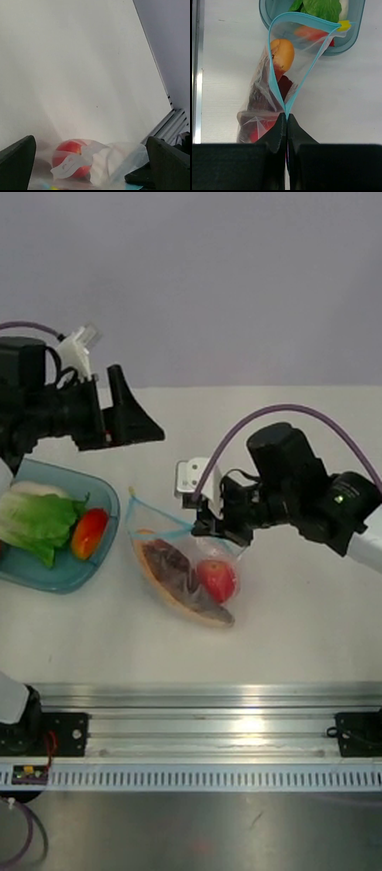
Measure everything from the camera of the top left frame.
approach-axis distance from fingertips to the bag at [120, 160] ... 6.6 cm
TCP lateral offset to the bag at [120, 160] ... 4.0 cm right
